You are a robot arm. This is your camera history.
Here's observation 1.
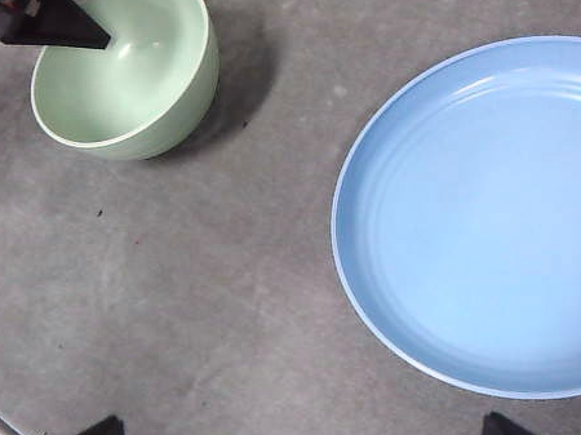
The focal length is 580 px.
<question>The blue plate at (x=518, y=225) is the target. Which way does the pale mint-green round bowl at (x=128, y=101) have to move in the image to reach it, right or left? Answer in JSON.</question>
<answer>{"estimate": "right"}</answer>
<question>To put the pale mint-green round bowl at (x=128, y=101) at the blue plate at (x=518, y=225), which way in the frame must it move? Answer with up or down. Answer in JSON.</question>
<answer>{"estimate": "down"}</answer>
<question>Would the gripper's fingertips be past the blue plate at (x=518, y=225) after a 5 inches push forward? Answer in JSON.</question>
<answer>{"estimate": false}</answer>
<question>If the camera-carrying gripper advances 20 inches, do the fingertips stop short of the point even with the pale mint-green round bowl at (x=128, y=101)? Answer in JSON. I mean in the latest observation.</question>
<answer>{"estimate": false}</answer>
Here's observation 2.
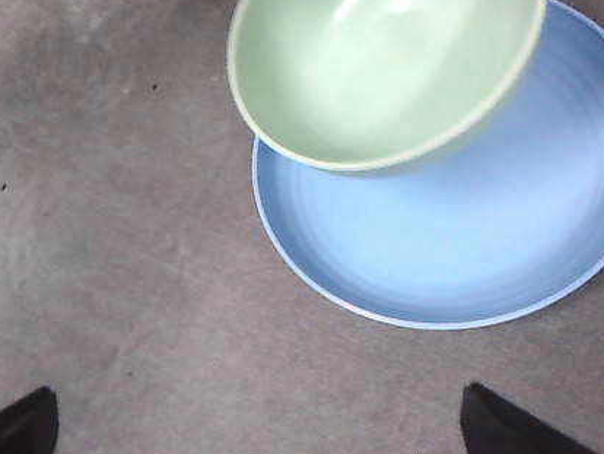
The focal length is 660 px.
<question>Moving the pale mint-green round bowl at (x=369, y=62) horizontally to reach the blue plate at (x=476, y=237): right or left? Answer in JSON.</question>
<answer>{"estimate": "right"}</answer>
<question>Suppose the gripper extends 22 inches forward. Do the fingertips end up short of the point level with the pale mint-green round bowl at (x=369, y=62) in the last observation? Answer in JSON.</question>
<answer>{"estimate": false}</answer>
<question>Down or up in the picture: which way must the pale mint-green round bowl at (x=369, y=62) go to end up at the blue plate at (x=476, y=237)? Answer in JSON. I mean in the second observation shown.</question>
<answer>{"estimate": "down"}</answer>
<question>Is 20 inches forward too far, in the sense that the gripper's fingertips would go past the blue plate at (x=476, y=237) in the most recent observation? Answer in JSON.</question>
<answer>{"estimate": true}</answer>
